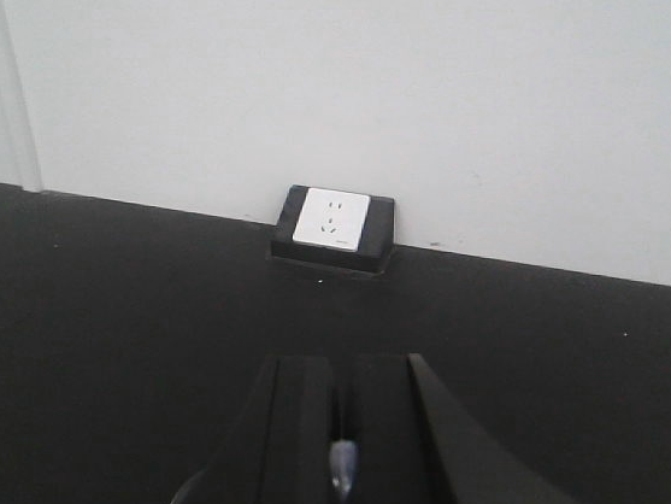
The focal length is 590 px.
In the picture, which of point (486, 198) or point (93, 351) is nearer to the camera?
point (93, 351)

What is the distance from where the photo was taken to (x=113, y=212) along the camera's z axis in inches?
34.04

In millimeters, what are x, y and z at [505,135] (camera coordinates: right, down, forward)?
(199, -136, 692)

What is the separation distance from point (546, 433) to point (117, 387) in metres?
0.373

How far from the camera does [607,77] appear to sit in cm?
63.4

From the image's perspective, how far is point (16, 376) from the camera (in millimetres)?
544

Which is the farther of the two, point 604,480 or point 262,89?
point 262,89

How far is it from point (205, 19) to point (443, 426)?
736 millimetres

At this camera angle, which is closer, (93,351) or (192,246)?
(93,351)

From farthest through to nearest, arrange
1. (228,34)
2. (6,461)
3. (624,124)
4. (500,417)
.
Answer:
1. (228,34)
2. (624,124)
3. (500,417)
4. (6,461)

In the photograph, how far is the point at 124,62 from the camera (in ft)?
2.597

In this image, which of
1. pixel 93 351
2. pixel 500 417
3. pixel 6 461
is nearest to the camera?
pixel 6 461

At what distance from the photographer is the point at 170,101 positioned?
0.799 m

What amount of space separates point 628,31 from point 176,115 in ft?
1.816

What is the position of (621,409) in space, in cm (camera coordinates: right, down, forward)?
(25.2, 13.9, 52.9)

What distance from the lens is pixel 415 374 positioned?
107mm

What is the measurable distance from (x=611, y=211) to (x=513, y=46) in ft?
0.738

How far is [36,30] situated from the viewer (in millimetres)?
808

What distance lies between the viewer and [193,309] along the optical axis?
0.650m

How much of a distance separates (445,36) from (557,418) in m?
0.417

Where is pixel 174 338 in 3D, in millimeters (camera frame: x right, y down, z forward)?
(-162, 87, 604)

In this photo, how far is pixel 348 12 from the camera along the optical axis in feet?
2.230

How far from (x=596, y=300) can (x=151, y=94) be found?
62.2 cm
